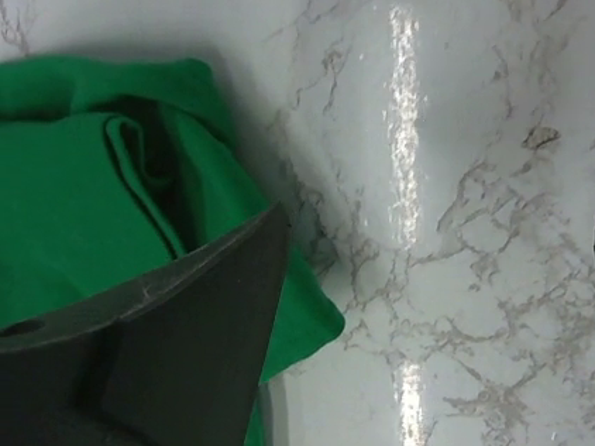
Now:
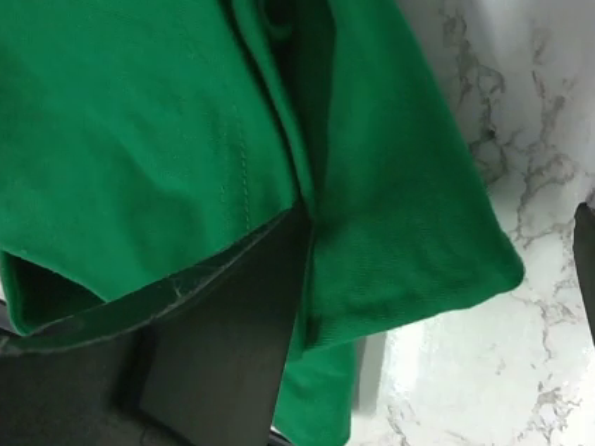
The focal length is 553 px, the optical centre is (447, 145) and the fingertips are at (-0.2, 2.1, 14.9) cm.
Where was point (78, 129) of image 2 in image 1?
[35, 270]
